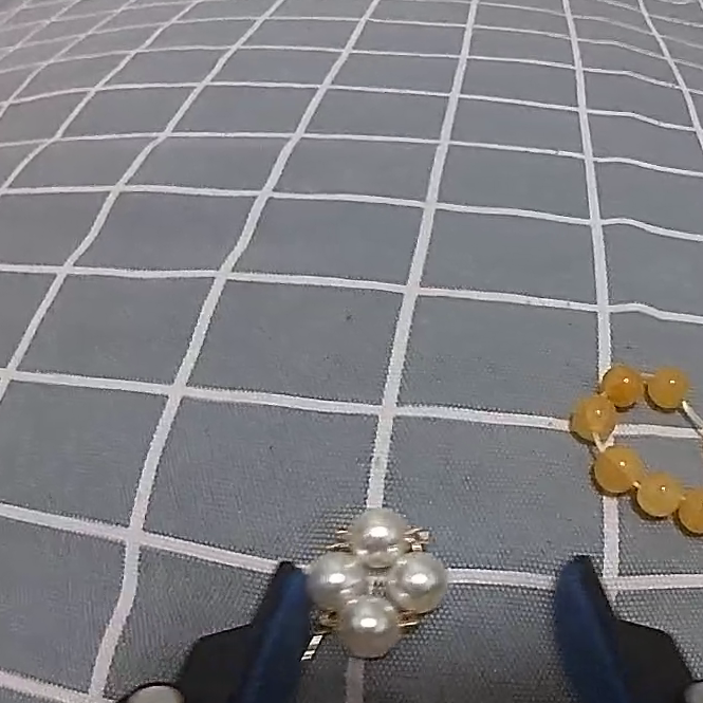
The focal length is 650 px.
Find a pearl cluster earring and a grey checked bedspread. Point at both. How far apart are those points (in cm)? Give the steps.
Pearl cluster earring: pixel (381, 578), depth ~ 11.5 cm
Grey checked bedspread: pixel (321, 129), depth ~ 20.5 cm
Gap across the image ~ 13.2 cm
Depth gap = 20.5 - 11.5 = 9.0 cm
Straight-line distance = sqrt(gap across the image**2 + depth gap**2) = sqrt(13.2**2 + 9.0**2) = 16.0 cm
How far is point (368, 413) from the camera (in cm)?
14.2
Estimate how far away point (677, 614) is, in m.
0.119
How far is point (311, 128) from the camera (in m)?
0.205
